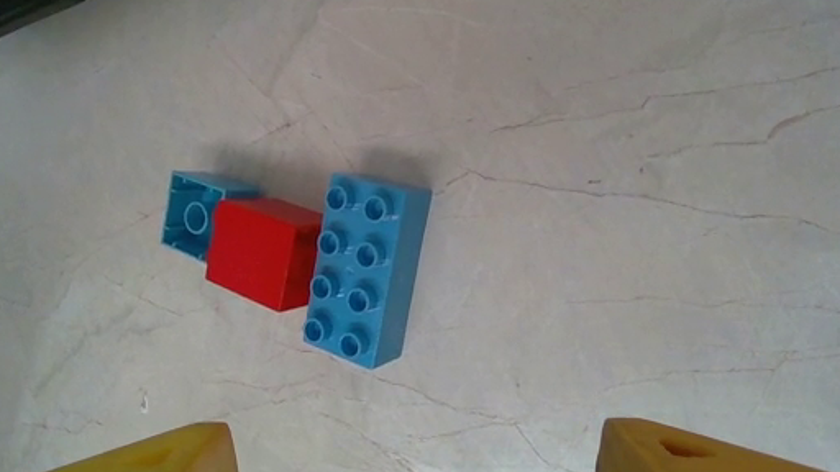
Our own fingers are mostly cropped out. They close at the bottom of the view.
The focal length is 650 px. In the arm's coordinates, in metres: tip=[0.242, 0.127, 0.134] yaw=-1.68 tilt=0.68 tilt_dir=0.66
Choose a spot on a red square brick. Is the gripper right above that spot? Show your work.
Red square brick: pixel (266, 251)
Going straight down, the gripper lands at: (606, 328)
Gap right in the picture ~ -0.110 m
Gap up in the picture ~ 0.024 m
Picture right, in the arm's axes = (cos(yaw), sin(yaw)) = (cos(-1.68), sin(-1.68)) = (-0.109, -0.994)
Picture up, in the arm's axes = (-sin(yaw), cos(yaw)) = (0.994, -0.109)
Move = gap right * picture right + gap up * picture up = -0.110 * (-0.109, -0.994) + 0.024 * (0.994, -0.109) = (0.036, 0.107) m
New position = tip + move = (0.242, 0.127) + (0.036, 0.107) = (0.278, 0.234) m
Length of the move = sqrt(0.036**2 + 0.107**2) = 0.113 m
Lined up (within 0.02 m)? 0.113 >= 0.02, so no
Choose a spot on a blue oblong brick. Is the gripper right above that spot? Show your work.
Blue oblong brick: pixel (365, 269)
Going straight down, the gripper lands at: (606, 328)
Gap right in the picture ~ -0.077 m
Gap up in the picture ~ 0.018 m
Picture right, in the arm's axes = (cos(yaw), sin(yaw)) = (cos(-1.68), sin(-1.68)) = (-0.109, -0.994)
Picture up, in the arm's axes = (-sin(yaw), cos(yaw)) = (0.994, -0.109)
Move = gap right * picture right + gap up * picture up = -0.077 * (-0.109, -0.994) + 0.018 * (0.994, -0.109) = (0.026, 0.075) m
New position = tip + move = (0.242, 0.127) + (0.026, 0.075) = (0.268, 0.202) m
Length of the move = sqrt(0.026**2 + 0.075**2) = 0.079 m
Lined up (within 0.02 m)? 0.079 >= 0.02, so no
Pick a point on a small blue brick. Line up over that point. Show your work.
Small blue brick: pixel (191, 213)
Going straight down, the gripper lands at: (606, 328)
Gap right in the picture ~ -0.161 m
Gap up in the picture ~ 0.038 m
Picture right, in the arm's axes = (cos(yaw), sin(yaw)) = (cos(-1.68), sin(-1.68)) = (-0.109, -0.994)
Picture up, in the arm's axes = (-sin(yaw), cos(yaw)) = (0.994, -0.109)
Move = gap right * picture right + gap up * picture up = -0.161 * (-0.109, -0.994) + 0.038 * (0.994, -0.109) = (0.055, 0.156) m
New position = tip + move = (0.242, 0.127) + (0.055, 0.156) = (0.297, 0.283) m
Length of the move = sqrt(0.055**2 + 0.156**2) = 0.165 m
Lined up to begin with (within 0.02 m)? 0.165 >= 0.02, so no
